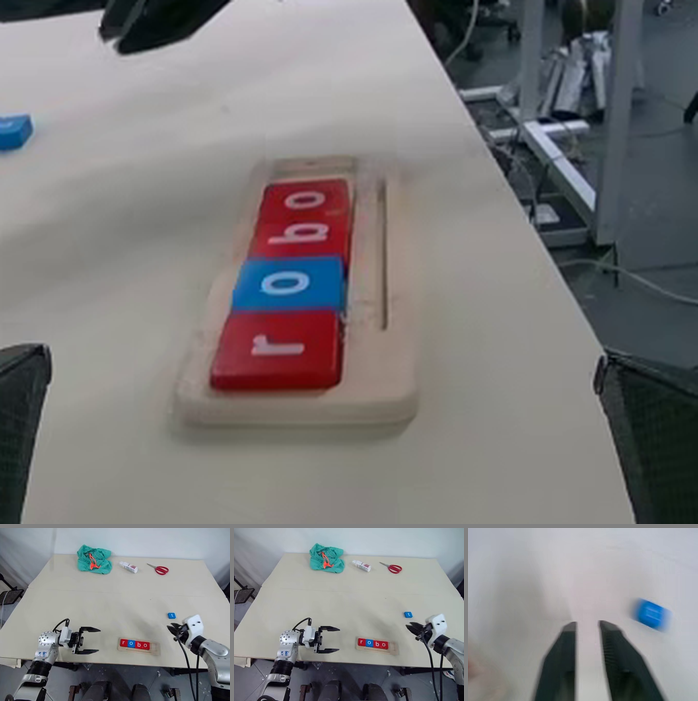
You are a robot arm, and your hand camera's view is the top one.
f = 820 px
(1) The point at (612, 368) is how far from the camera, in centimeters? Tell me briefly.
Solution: From where the picture was taken, the point at (612, 368) is about 10.3 centimeters away.
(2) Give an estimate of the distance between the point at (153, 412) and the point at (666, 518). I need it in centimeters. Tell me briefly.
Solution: The distance from the point at (153, 412) to the point at (666, 518) is 14.7 centimeters.
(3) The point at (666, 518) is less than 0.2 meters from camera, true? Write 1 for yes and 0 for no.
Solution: 1
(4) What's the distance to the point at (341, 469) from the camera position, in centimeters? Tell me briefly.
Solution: The point at (341, 469) has a depth from the camera of 18.4 centimeters.
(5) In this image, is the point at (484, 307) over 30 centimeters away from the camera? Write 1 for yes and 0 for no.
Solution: 0
